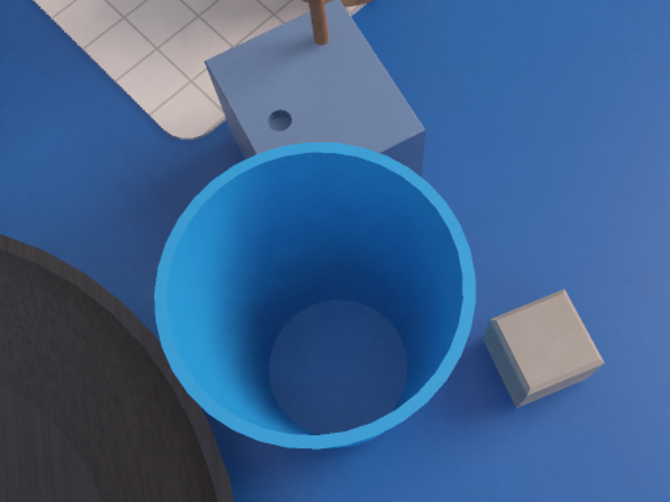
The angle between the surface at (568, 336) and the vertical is 90 deg.
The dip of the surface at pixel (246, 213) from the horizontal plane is 83 deg.
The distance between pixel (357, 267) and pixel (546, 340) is 0.065 metres.
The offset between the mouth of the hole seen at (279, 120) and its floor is 0.004 metres.
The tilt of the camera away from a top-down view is 21 deg.
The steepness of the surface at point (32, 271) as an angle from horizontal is 43 deg.
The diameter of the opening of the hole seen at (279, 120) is 0.008 metres.
